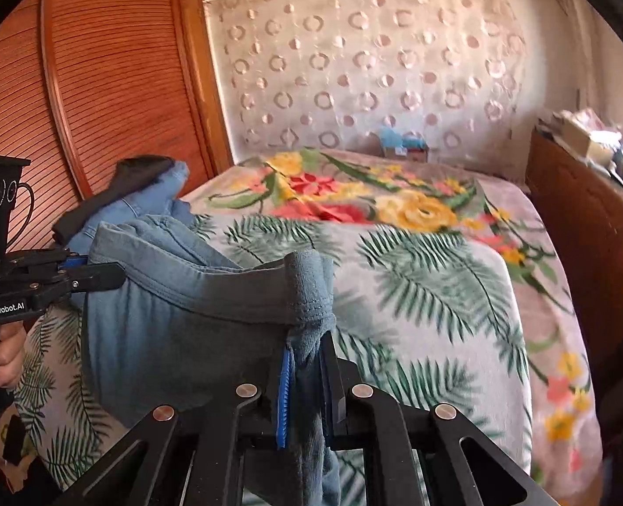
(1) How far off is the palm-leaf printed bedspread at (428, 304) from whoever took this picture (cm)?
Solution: around 26.5cm
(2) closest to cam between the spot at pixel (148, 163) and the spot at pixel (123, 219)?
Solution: the spot at pixel (123, 219)
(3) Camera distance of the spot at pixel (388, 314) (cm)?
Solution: around 26.3cm
